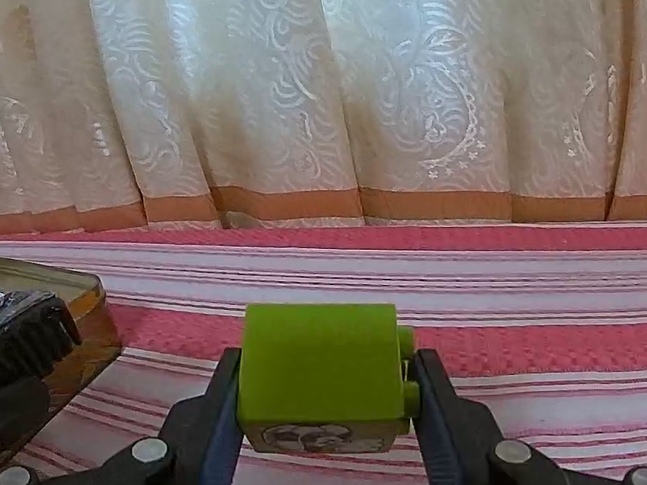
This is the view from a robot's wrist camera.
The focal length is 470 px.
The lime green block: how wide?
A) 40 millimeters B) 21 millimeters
A
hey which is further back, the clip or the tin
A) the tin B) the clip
A
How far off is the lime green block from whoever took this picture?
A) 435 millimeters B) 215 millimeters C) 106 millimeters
C
